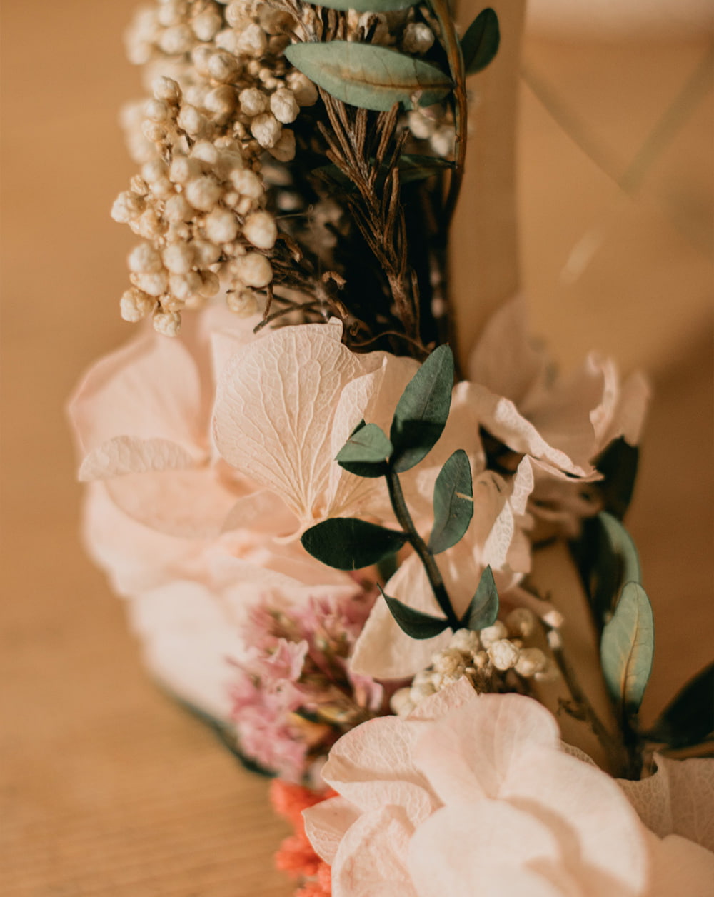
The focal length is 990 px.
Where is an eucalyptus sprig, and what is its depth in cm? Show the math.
Location: (447, 501)
Endpoints: (417, 636), (433, 351)
Size in the image = sqrt((433 - 417)^2 + (636 - 351)^2) = 285 px
Real size: about 3.8 cm
Distance = focal length * real size / size in the image = 990 * 3.8 / 285 = 13.2 cm
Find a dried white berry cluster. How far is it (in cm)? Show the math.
Location: (479, 661)
Endpoints: (393, 695), (533, 629)
Size in the image = sqrt((533 - 393)^2 + (695 - 629)^2) = 155 px
Real size: about 2.2 cm
Distance = focal length * real size / size in the image = 990 * 2.2 / 155 = 14.1 cm
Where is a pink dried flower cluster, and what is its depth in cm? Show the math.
Location: (301, 680)
Endpoints: (273, 770), (328, 596)
Size in the image = sqrt((328 - 273)^2 + (770 - 596)^2) = 182 px
Real size: about 3.0 cm
Distance = focal length * real size / size in the image = 990 * 3.0 / 182 = 16.3 cm
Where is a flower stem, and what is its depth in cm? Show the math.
Location: (420, 549)
Endpoints: (387, 473), (457, 628)
Size in the image = sqrt((457 - 387)^2 + (628 - 473)^2) = 170 px
Real size: about 2.4 cm
Distance = focal length * real size / size in the image = 990 * 2.4 / 170 = 14.0 cm
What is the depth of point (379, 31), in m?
0.134
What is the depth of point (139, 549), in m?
0.179
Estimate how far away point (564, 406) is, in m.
0.164
